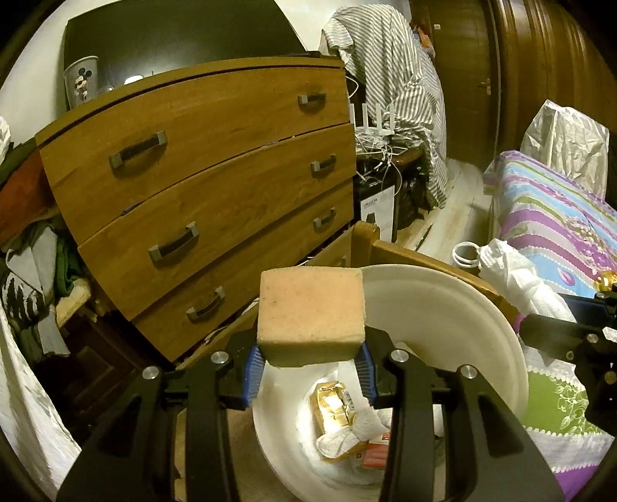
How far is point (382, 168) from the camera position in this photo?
2.781 feet

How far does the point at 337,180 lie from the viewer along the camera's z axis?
0.684m

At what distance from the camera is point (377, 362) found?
7.5 centimetres

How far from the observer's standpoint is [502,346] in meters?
0.156

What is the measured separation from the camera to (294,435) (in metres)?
0.223

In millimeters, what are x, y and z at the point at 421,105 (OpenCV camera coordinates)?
(567, -776, 935)

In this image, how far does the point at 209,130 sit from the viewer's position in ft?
1.161

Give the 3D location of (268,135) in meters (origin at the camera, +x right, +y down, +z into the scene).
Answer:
(-0.091, -0.259, 0.454)

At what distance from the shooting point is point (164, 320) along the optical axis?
416 mm

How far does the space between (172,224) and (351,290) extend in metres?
0.382

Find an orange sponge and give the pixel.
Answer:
(312, 313)

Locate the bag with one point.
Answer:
(516, 277)

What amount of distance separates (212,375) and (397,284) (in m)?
0.222

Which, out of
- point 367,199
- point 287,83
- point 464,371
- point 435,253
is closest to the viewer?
point 464,371

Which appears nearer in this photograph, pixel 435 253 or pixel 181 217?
pixel 181 217

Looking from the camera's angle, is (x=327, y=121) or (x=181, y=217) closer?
(x=181, y=217)

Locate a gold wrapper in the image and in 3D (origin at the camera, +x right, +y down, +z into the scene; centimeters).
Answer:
(333, 406), at (2.7, 17.8, 24.1)

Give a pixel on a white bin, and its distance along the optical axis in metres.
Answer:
[454,309], 0.216 metres

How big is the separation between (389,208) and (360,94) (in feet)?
2.228

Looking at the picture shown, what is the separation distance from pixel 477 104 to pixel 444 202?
1409mm

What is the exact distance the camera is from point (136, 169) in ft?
0.924
